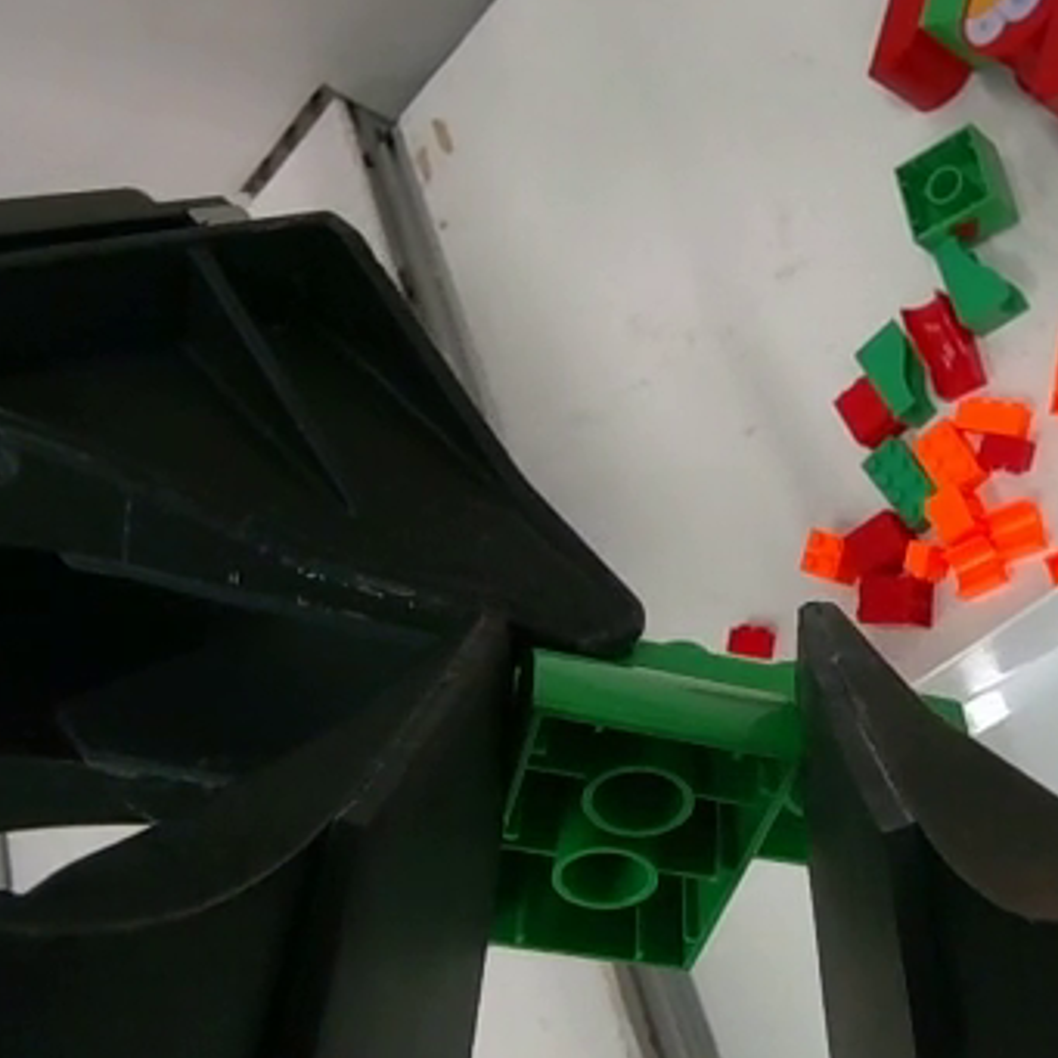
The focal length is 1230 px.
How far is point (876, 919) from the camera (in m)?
0.077
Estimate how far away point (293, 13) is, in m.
0.711
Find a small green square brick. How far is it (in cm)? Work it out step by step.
Location: (954, 184)
Edge pixels: (906, 212), (1003, 171)
Size in pixels = sqrt((1003 - 906)^2 + (212 - 171)^2) = 105 px
True size: about 3.5 cm
Distance from the camera = focal length * true size / size in pixels = 1230 * 3.5 / 105 = 41.0 cm
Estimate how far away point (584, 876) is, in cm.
15.4
